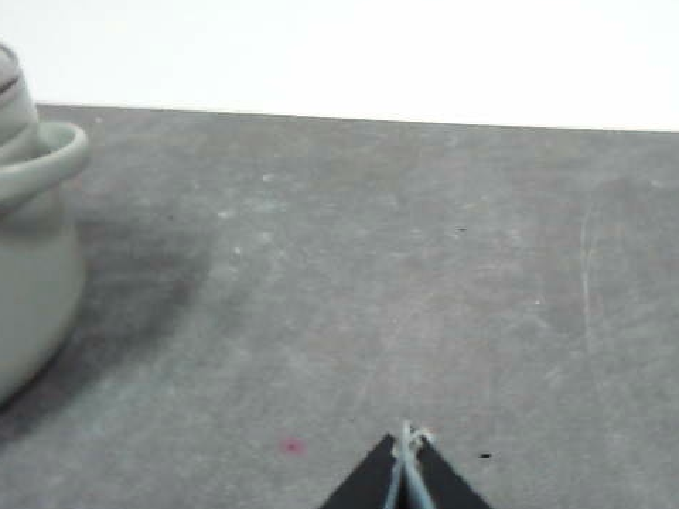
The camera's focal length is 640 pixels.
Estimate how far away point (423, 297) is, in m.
0.410
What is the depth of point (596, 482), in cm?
28.4
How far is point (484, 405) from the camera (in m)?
0.325
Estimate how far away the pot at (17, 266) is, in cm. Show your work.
Real size: about 14.8 cm
Opposite edges: (17, 62), (17, 388)
Size in pixels = 388 - 62 = 326 px
Depth = focal length * real size / size in pixels = 640 * 14.8 / 326 = 29.1 cm
